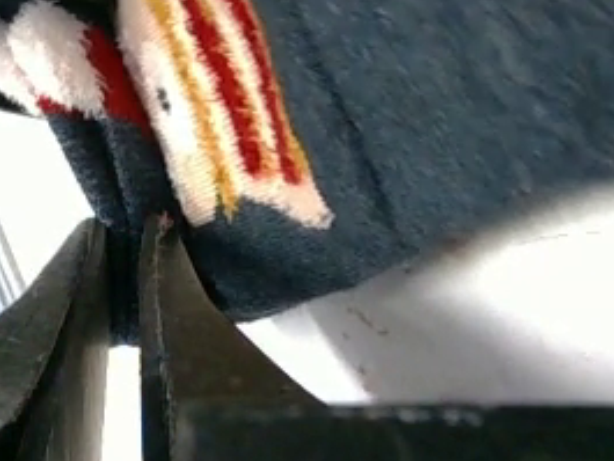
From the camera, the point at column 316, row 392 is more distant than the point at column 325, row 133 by 4.5 centimetres.
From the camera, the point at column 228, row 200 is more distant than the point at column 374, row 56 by 2.8 centimetres.
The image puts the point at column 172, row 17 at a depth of 13.2 centimetres.
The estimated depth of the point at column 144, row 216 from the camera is 14.5 centimetres.
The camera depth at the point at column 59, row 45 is 13.6 centimetres.
